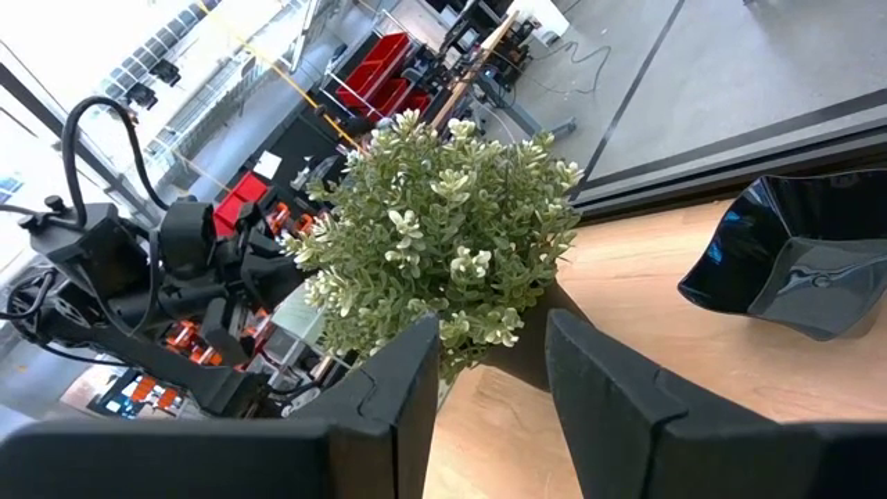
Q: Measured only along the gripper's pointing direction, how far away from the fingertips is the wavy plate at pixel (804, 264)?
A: Approx. 0.133 metres.
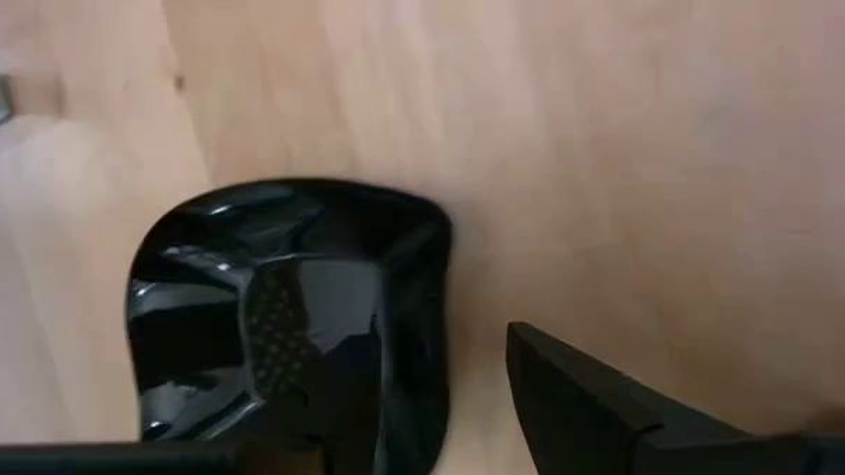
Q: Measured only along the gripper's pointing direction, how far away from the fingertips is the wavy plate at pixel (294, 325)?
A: Approx. 0.006 metres.
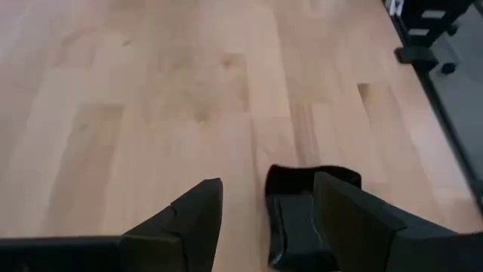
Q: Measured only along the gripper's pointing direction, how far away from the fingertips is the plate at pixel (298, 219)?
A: Approx. 0.073 metres.
